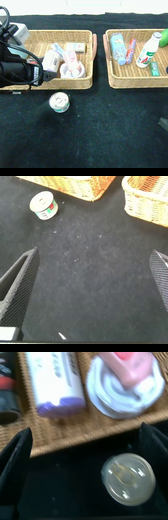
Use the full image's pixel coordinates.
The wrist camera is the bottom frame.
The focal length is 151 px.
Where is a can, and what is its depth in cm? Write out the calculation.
Pixel: (128, 479)
Endpoints: (116, 455), (142, 503)
Apparent size = sqrt((142 - 116)^2 + (503 - 455)^2) = 55 px
True size ≈ 6.9 cm
Depth = focal length * true size / apparent size = 151 * 6.9 / 55 = 18.9 cm
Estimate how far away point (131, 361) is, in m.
0.191
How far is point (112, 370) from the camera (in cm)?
20.5
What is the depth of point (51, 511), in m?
0.226
